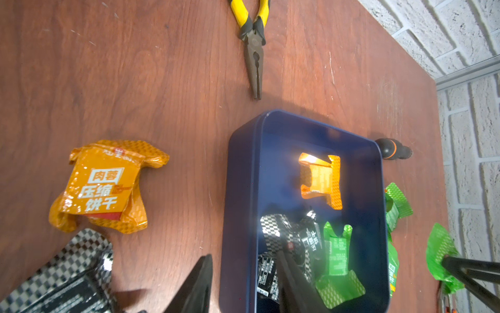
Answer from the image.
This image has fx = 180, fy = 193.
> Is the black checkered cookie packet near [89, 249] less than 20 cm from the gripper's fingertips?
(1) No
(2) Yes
2
